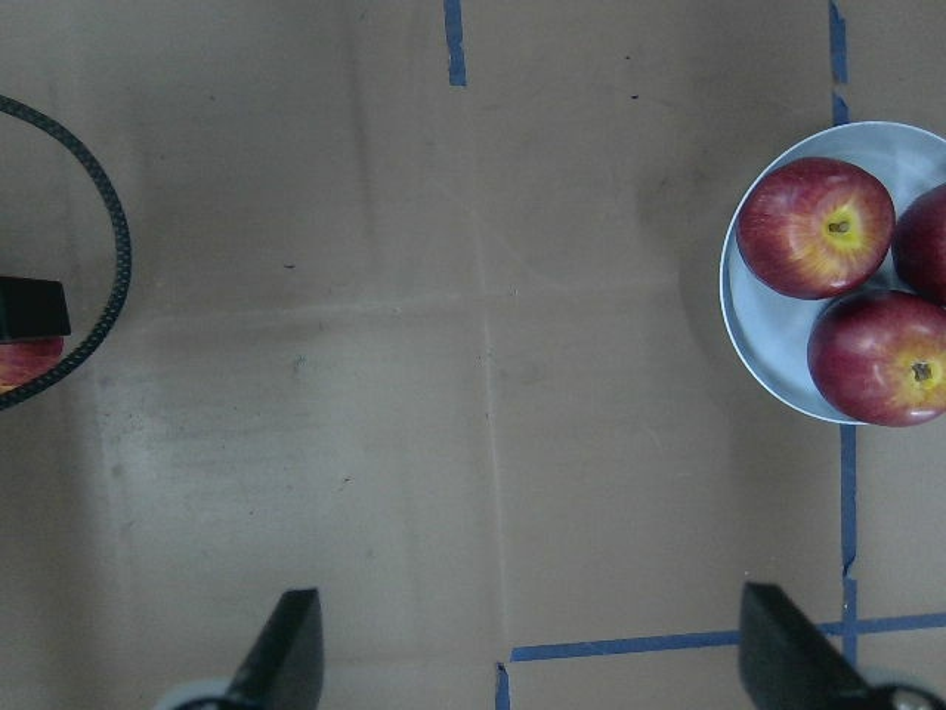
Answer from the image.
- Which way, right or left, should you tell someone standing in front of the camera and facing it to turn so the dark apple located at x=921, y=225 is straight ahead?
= left
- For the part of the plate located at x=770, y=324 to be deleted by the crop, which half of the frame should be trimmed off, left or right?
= right
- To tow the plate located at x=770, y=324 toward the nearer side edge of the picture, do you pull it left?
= no
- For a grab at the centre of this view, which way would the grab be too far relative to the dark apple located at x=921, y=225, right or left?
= left
